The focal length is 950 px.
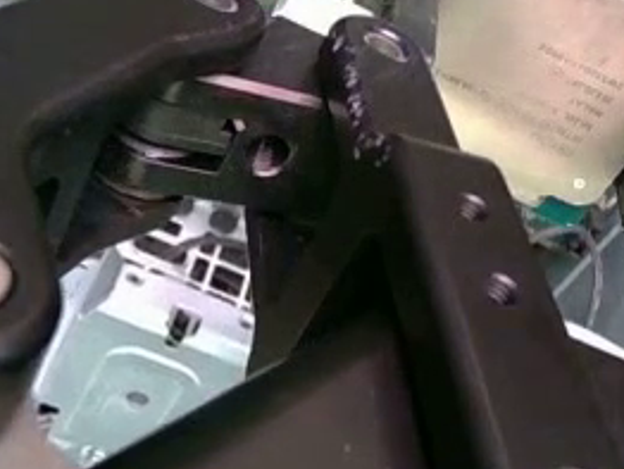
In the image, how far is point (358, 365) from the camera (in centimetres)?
7.5

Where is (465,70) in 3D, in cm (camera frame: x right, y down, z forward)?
(2.3, -2.5, 14.2)

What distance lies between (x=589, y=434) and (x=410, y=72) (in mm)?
51

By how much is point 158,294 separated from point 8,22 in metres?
0.174

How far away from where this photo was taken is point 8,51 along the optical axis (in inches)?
3.36

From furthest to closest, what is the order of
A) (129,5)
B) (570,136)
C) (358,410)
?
1. (570,136)
2. (129,5)
3. (358,410)

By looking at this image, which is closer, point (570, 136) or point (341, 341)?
point (341, 341)

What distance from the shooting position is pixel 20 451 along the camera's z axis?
6.9 centimetres

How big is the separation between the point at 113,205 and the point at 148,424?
0.193 metres

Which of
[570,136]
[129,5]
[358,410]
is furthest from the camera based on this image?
[570,136]

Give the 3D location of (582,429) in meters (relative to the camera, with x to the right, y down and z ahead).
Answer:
(0.020, 0.014, 0.068)

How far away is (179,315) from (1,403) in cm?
19.2

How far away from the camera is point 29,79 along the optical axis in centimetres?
8.4

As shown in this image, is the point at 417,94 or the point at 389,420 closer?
the point at 389,420

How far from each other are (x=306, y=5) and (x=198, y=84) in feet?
0.092

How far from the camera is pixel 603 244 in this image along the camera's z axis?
0.311 m

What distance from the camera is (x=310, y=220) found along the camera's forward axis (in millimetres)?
113

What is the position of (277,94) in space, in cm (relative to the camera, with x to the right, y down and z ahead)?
(-0.4, -1.6, 10.5)

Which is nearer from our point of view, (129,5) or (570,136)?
(129,5)

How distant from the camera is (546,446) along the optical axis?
0.215ft

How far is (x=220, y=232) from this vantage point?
350 mm

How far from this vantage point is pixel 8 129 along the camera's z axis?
3.07 inches

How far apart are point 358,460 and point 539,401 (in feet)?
0.044
